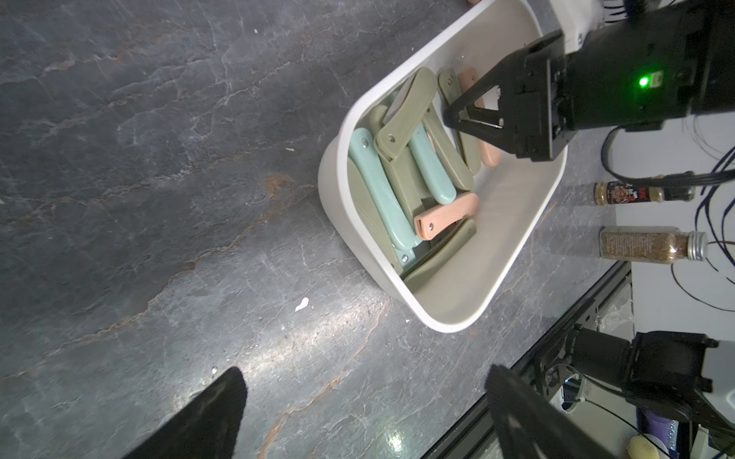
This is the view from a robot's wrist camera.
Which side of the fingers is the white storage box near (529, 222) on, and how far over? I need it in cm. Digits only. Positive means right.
15
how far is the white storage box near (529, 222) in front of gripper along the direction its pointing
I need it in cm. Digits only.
14
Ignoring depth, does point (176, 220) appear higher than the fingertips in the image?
yes
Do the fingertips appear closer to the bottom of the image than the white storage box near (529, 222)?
yes
